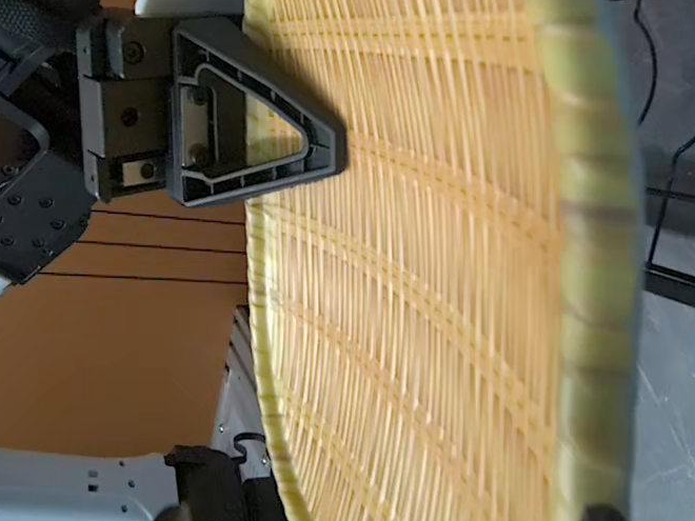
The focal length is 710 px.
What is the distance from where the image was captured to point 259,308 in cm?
29.5

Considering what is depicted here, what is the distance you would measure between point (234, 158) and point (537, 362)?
0.160 meters

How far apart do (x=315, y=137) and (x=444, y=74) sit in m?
0.082

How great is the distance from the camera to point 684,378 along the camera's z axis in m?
0.339

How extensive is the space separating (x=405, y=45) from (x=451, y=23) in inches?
1.00

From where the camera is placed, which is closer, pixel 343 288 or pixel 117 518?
pixel 343 288

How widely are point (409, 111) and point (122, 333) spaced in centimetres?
77.7

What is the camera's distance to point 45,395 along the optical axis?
88.4 centimetres

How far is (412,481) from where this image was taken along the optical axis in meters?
0.211

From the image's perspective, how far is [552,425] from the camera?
0.111 metres

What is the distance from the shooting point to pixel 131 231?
85.9cm

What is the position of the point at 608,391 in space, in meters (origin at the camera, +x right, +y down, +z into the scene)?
(0.035, 0.016, 0.097)

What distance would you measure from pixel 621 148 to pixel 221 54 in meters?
0.179

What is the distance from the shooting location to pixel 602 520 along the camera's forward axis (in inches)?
3.72

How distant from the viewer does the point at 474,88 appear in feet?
0.474

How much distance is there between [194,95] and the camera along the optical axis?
259mm

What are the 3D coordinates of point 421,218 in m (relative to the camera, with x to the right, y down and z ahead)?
(0.020, -0.012, 0.187)

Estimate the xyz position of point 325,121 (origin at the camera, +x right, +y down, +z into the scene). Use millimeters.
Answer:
(-7, -42, 221)

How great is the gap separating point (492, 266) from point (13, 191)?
26.0 centimetres
